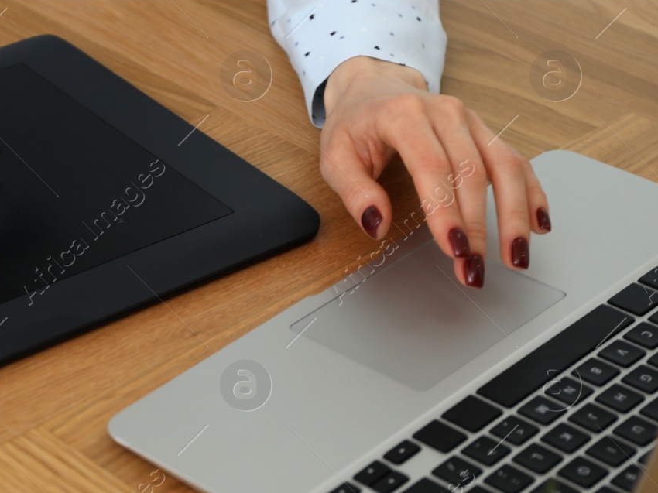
whats closer to the camera the laptop key near column 555, row 356 or the spot at pixel column 265, row 48
Format: JSON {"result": "laptop key near column 555, row 356"}
Does the laptop trackpad near column 425, row 317 fall at a range of less than 100 centimetres from the camera? Format: JSON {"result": true}
How much is the distance from the laptop trackpad near column 425, row 317 to the laptop key near column 555, row 356 in cm? Format: JSON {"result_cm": 6.1}
Estimate the true distance between the spot at pixel column 265, row 48 and the spot at pixel column 103, row 112. Measure in cm. Format: JSON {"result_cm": 13.3}
